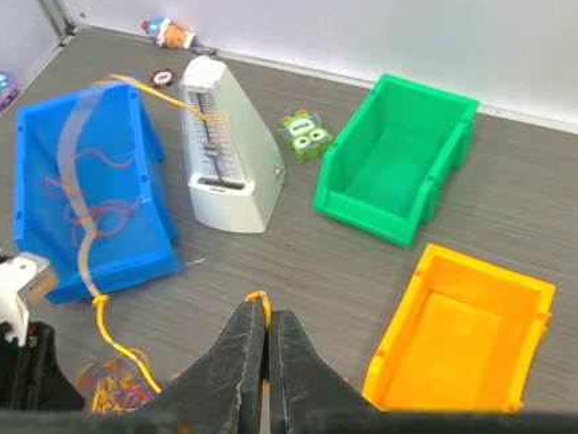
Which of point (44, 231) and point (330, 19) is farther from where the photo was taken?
point (330, 19)

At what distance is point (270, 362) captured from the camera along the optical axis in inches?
4.04

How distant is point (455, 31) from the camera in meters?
0.71

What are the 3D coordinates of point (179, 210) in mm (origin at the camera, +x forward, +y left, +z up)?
(726, 138, 7)

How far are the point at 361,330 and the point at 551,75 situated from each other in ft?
1.26

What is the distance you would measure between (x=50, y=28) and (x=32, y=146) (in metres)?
0.41

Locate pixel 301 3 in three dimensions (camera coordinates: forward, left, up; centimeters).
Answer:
(77.7, -1.5, 28.0)

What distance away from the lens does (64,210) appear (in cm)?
71.6

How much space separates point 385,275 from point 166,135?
0.37m

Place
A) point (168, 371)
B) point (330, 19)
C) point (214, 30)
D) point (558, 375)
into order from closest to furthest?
point (558, 375) < point (168, 371) < point (330, 19) < point (214, 30)

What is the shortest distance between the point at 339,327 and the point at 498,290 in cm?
16.3

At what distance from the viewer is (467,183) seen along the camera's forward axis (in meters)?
0.69

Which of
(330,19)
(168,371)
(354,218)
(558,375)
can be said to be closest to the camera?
(558,375)

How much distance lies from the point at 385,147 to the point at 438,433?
717mm

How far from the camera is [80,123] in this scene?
0.73m

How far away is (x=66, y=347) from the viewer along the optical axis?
63.4 cm

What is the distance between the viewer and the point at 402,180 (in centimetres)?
70.1

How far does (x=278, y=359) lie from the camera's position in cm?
10.1

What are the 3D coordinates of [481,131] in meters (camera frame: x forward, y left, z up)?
(0.733, -0.240, 0.106)

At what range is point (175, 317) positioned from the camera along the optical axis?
0.64 metres

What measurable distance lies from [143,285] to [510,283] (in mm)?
399

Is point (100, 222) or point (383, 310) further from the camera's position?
point (100, 222)

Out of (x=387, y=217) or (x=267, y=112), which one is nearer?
(x=387, y=217)
